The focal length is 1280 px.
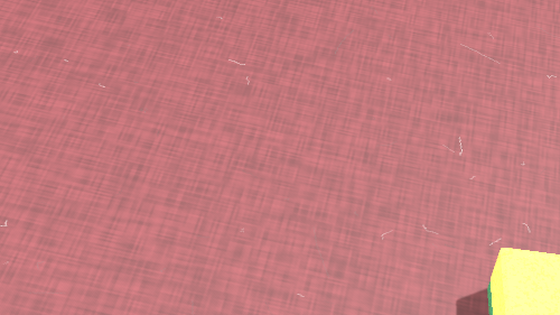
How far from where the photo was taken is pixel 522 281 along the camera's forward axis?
2.040 feet

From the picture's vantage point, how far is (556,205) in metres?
0.71

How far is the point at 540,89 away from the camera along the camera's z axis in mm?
793

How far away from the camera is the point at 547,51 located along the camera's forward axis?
0.82 m

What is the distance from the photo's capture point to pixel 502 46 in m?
0.82
